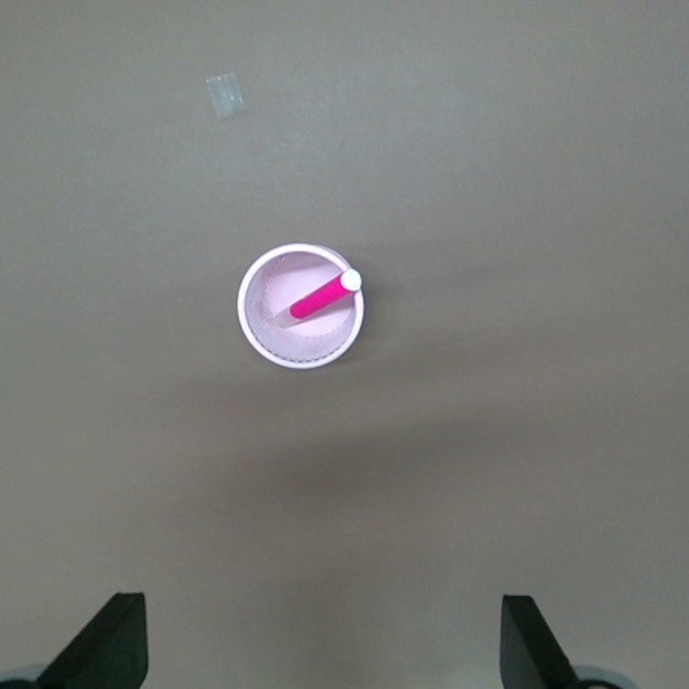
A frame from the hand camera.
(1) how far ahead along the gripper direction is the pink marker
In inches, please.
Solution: 10.6 inches.
